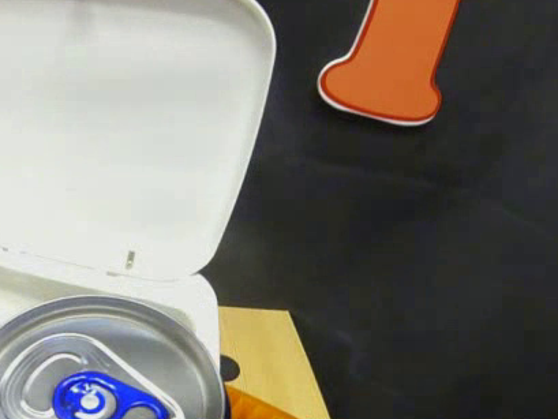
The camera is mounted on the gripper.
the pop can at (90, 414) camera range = 0.087 meters
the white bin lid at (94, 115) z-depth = 0.209 meters
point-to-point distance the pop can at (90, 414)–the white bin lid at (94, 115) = 0.175 meters
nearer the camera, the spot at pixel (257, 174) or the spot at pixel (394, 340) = the spot at pixel (257, 174)
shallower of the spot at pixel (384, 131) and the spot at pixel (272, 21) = the spot at pixel (272, 21)
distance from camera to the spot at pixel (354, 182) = 0.503 meters
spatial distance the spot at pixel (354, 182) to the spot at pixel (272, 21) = 0.221 meters
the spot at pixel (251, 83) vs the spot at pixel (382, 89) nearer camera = the spot at pixel (251, 83)
